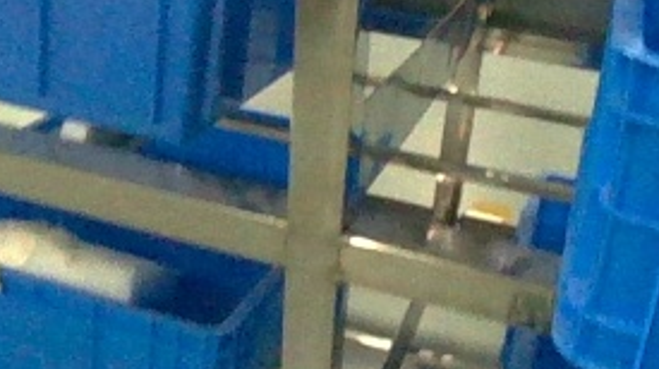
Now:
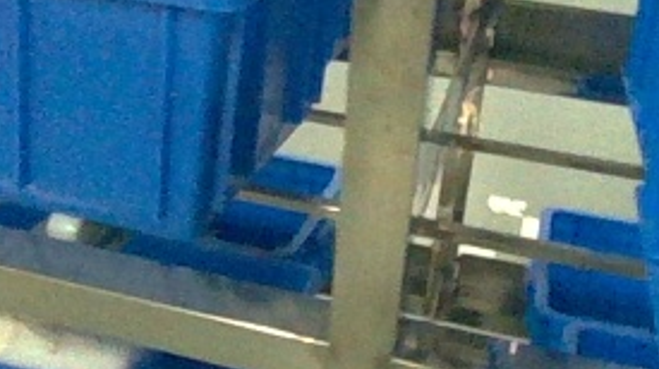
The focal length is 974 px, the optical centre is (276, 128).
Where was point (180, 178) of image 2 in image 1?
[173, 88]
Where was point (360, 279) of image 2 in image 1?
[312, 165]
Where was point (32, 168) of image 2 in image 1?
[49, 77]
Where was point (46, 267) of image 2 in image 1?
[58, 159]
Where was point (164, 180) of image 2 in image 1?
[159, 90]
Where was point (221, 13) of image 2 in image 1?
out of view
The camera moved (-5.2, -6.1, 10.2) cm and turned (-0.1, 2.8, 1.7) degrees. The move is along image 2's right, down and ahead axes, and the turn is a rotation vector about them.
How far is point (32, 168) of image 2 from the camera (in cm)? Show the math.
In image 1: (49, 77)
Lens distortion: small
Without the rotation = (49, 77) rotated by (0.1, -2.8, -1.7) degrees = (-3, 82)
Shift in y = 82 - 168 = -86 px
Pixels from centre = 82 - 128 = -46 px
Depth = (focal length × move down - pixels from centre × move ahead) / shift = (974 × (-6.1) - (-46) × 10.2) / (-86) = (-5941.4 - (-469.2)) / (-86) = -5472.2 / (-86) = 63.6 cm
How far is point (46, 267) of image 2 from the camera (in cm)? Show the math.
In image 1: (58, 159)
Lens distortion: small
Without the rotation = (58, 159) rotated by (0.1, -2.8, -1.7) degrees = (8, 165)
Shift in y = 165 - 267 = -102 px
Pixels from centre = 165 - 128 = 37 px
Depth = (focal length × move down - pixels from centre × move ahead) / shift = (974 × (-6.1) - 37 × 10.2) / (-102) = (-5941.4 - 377.4) / (-102) = -6318.8 / (-102) = 61.9 cm
